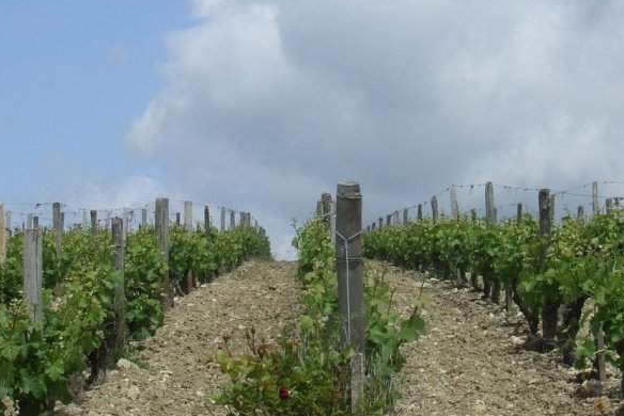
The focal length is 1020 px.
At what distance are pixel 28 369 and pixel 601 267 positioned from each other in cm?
491

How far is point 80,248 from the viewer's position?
16.0 m

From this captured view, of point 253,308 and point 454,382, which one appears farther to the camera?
point 253,308

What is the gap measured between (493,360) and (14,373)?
17.3 ft

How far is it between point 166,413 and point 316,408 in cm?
368

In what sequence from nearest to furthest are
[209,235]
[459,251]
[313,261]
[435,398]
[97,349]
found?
1. [435,398]
2. [97,349]
3. [313,261]
4. [459,251]
5. [209,235]

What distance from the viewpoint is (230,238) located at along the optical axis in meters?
25.0

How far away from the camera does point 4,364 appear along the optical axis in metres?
6.78

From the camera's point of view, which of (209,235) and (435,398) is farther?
(209,235)

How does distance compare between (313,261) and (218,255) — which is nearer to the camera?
(313,261)

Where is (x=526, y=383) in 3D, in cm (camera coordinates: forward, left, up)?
(919, -192, -158)

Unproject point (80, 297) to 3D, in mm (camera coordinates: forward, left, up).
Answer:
(9098, 2060, -795)

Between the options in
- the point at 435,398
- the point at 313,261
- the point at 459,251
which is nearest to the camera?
the point at 435,398

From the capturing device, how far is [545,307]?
34.9 feet

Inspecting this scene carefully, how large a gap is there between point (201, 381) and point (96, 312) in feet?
4.01

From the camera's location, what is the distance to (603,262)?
29.7ft

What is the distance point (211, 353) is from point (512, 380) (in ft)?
10.5

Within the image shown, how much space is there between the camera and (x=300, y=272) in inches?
733

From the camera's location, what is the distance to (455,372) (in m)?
9.74

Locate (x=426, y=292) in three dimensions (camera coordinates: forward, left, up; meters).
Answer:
(17.97, -2.02, -1.49)

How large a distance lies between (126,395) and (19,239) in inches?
393

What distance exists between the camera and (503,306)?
14.7 metres

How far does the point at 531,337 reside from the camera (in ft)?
36.5
